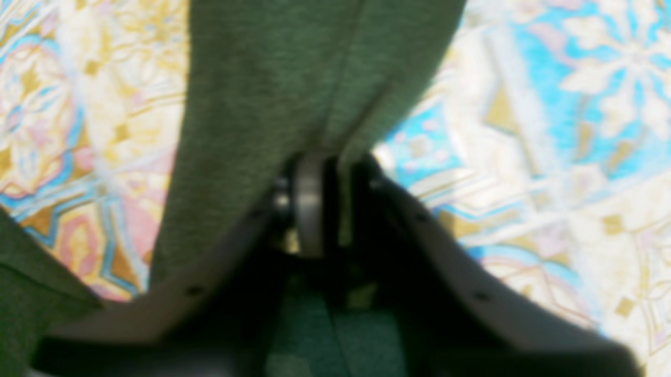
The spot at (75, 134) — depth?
about 13.4 centimeters
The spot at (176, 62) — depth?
about 12.6 centimeters
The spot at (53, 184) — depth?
about 13.6 centimeters
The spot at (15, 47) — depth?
about 13.4 centimeters
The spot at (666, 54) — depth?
about 10.7 centimeters
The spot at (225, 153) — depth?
about 11.3 centimeters
